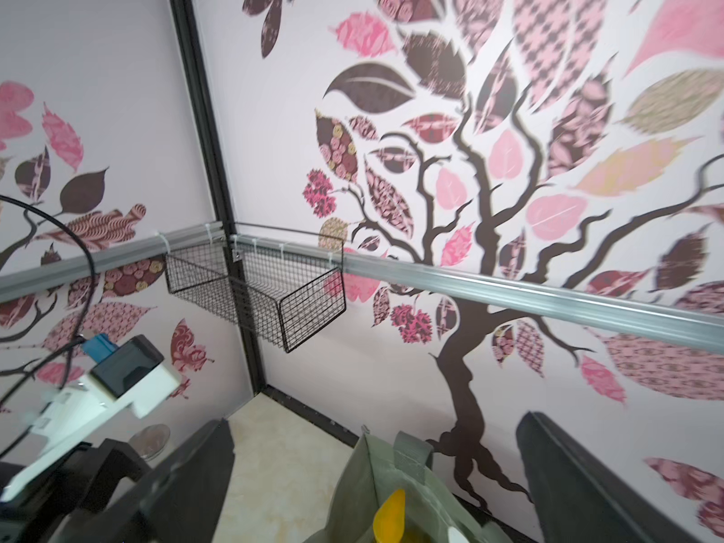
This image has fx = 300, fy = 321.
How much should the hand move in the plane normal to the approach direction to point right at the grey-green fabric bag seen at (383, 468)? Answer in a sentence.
The gripper should go 6 millimetres to the right and 283 millimetres down.
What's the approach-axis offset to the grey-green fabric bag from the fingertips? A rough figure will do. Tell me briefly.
About 161 millimetres.
